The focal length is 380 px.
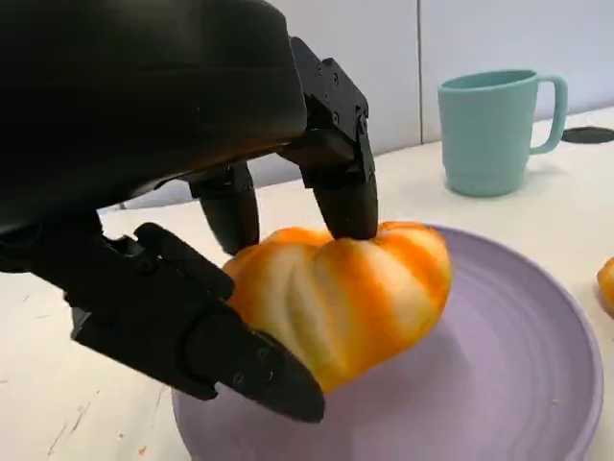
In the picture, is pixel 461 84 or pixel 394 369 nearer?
pixel 394 369

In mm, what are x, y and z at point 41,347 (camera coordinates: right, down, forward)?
(-202, 86, 279)

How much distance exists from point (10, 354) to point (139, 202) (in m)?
0.265

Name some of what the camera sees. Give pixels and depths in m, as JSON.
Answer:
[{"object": "plate", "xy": [518, 383], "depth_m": 0.178}, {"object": "bread", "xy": [350, 294], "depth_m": 0.144}]

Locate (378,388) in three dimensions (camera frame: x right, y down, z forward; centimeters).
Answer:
(3.4, 8.2, 19.6)

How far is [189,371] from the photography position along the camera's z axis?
0.096 m

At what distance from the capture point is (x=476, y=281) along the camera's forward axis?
9.55 inches

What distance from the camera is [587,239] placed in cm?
28.3

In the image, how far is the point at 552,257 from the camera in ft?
0.887

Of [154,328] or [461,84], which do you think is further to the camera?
[461,84]

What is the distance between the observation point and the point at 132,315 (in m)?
0.084

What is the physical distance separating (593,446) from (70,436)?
25.7cm

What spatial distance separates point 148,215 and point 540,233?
0.419 m

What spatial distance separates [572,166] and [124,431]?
0.464m

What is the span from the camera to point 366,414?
0.602ft

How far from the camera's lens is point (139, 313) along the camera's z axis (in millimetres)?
85

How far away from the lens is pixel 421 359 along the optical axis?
20.7cm

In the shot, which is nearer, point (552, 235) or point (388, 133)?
point (552, 235)
